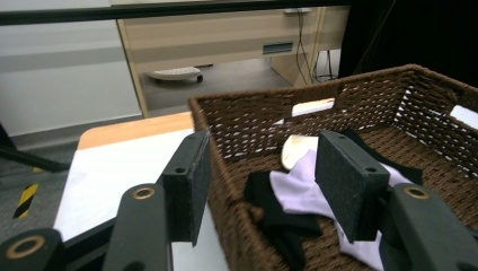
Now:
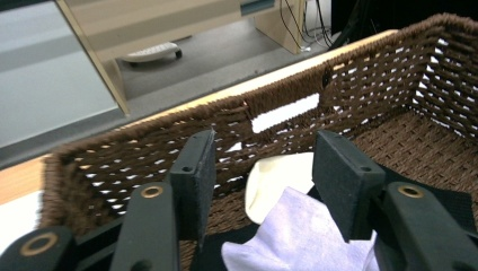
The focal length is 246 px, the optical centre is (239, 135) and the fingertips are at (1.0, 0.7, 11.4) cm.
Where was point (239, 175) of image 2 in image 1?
[276, 145]
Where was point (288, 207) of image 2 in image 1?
[310, 158]
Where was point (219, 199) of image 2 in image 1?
[261, 157]
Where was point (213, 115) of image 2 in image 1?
[273, 96]
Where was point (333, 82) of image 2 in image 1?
[343, 93]
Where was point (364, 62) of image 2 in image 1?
[364, 84]
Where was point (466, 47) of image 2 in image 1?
[425, 85]
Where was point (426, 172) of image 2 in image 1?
[398, 159]
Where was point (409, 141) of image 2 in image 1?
[390, 142]
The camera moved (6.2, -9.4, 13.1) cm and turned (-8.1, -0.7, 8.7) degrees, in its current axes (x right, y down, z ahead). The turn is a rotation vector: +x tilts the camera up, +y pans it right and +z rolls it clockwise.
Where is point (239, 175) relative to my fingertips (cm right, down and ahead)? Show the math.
In image 1: (276, 145)
Lens distortion: small
Corrected for the turn = (276, 145) rotated by (8.1, 0.7, -8.7) degrees = (278, 104)
Disparity in y = 104 - 175 = -71 px
Pixels from centre = 104 - 135 = -31 px
Depth = (focal length × move down - pixels from centre × move ahead) / disparity = (246 × (-9.4) - (-31) × 13.1) / (-71) = (-2312.4 - (-406.1)) / (-71) = -1906.3 / (-71) = 26.8 cm
Right of the camera = (x - centre x) × depth / focal length = (239 - 239) × 26.8 / 246 = 0.0 cm
Down from the camera = (y - centre y) × depth / focal length = (175 - 135) × 26.8 / 246 = 4.4 cm
Offset = (right, down, depth) - fingertips = (0.0, 4.4, 26.8) - (1.0, 0.7, 11.4) = (-1.0, 3.7, 15.4) cm
Between the fingers? no
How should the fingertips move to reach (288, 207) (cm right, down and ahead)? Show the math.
In image 1: (310, 158)
Lens distortion: small
Corrected for the turn = (310, 158) rotated by (8.1, 0.7, -8.7) degrees = (313, 112)
Disparity in y = 112 - 207 = -95 px
Pixels from centre = 112 - 135 = -23 px
Depth = (focal length × move down - pixels from centre × move ahead) / disparity = (246 × (-9.4) - (-23) × 13.1) / (-95) = (-2312.4 - (-301.3)) / (-95) = -2011.1 / (-95) = 21.2 cm
Right of the camera = (x - centre x) × depth / focal length = (288 - 239) × 21.2 / 246 = 4.2 cm
Down from the camera = (y - centre y) × depth / focal length = (207 - 135) × 21.2 / 246 = 6.2 cm
Offset = (right, down, depth) - fingertips = (4.2, 6.2, 21.2) - (1.0, 0.7, 11.4) = (3.2, 5.5, 9.8) cm
Between the fingers? no
